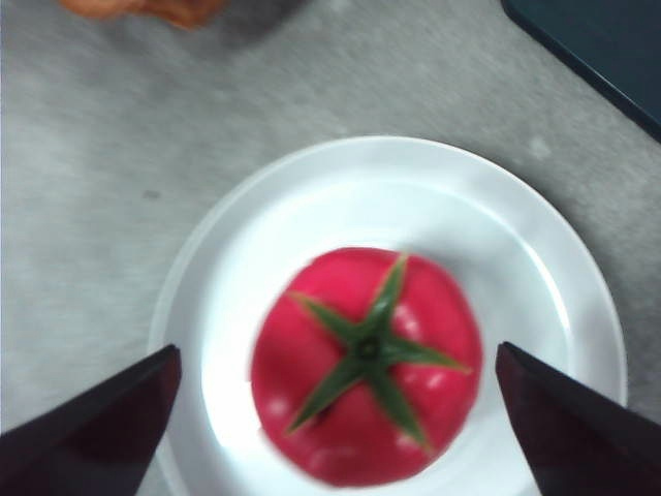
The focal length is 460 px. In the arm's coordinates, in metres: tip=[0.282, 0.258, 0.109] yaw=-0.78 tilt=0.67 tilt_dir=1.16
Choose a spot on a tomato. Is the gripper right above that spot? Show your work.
Tomato: pixel (368, 353)
Going straight down, the gripper lands at: (354, 359)
Gap right in the image ≈ 0.004 m
Gap up in the image ≈ 0.002 m
Image right, in the arm's axes = (cos(yaw), sin(yaw)) = (cos(-0.78), sin(-0.78)) = (0.711, -0.703)
Image up, in the arm's axes = (-sin(yaw), cos(yaw)) = (0.703, 0.711)
Move = gap right * image right + gap up * image up = 0.004 * (0.711, -0.703) + 0.002 * (0.703, 0.711) = (0.004, -0.001) m
Goal = tip + move = (0.282, 0.258) + (0.004, -0.001) = (0.286, 0.257) m
Distance to move = sqrt(0.004^2 + (-0.001)^2) = 0.004 m
Lined up (within 0.02 m)? 0.004 < 0.02, so yes
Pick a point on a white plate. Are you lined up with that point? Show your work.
White plate: pixel (428, 198)
Going straight down, the gripper lands at: (354, 359)
Gap right in the image ≈ 0.018 m
Gap up in the image ≈ 0.068 m
Image right, in the arm's axes = (cos(yaw), sin(yaw)) = (cos(-0.78), sin(-0.78)) = (0.711, -0.703)
Image up, in the arm's axes = (-sin(yaw), cos(yaw)) = (0.703, 0.711)
Move = gap right * image right + gap up * image up = 0.018 * (0.711, -0.703) + 0.068 * (0.703, 0.711) = (0.061, 0.036) m
Goal = tip + move = (0.282, 0.258) + (0.061, 0.036) = (0.343, 0.294) m
Distance to move = sqrt(0.061^2 + 0.036^2) = 0.071 m
Lined up (within 0.02 m)? 0.071 >= 0.02, so no
